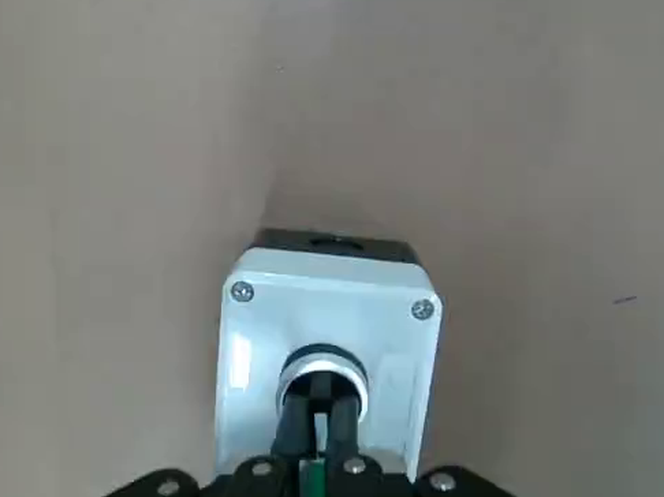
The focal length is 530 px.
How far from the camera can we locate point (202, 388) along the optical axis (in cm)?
24.8

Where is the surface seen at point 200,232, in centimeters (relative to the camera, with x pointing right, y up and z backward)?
(-5.6, 0.7, -22.9)

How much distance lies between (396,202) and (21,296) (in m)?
0.169

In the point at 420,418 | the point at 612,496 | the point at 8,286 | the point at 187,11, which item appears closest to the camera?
the point at 420,418

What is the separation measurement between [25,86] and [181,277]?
0.324 feet

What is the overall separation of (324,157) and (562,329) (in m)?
0.135

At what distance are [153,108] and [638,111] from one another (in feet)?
0.667

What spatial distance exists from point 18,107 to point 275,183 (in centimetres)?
10.7

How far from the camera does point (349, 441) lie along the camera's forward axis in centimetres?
12.4

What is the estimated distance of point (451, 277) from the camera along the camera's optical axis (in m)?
0.235

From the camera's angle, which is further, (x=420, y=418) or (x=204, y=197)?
(x=204, y=197)

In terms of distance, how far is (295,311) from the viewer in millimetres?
167

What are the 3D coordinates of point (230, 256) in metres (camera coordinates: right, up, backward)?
(-0.044, -0.003, -0.232)

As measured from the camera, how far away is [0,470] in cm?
25.7

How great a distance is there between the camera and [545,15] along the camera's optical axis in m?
0.208

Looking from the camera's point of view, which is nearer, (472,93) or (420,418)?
(420,418)

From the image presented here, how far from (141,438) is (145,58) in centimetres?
17.2

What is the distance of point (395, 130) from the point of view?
21.9cm

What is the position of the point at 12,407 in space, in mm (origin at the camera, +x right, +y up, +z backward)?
(-146, -73, -249)

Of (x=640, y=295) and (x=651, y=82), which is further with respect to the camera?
(x=640, y=295)

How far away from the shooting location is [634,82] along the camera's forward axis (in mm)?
214

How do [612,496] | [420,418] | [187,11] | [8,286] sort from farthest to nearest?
[612,496], [8,286], [187,11], [420,418]

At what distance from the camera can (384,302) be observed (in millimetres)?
167
